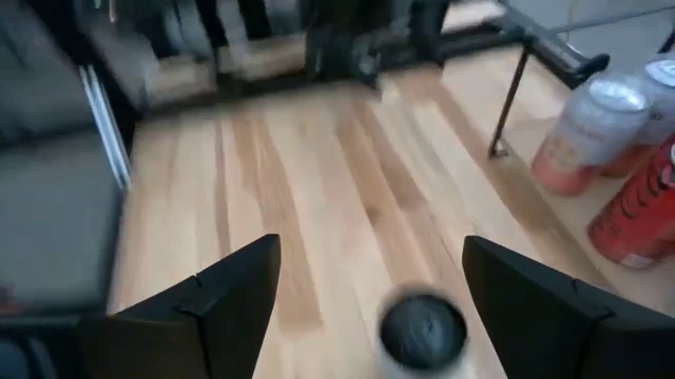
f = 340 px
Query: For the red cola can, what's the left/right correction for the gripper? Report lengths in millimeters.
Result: right by 242 millimeters
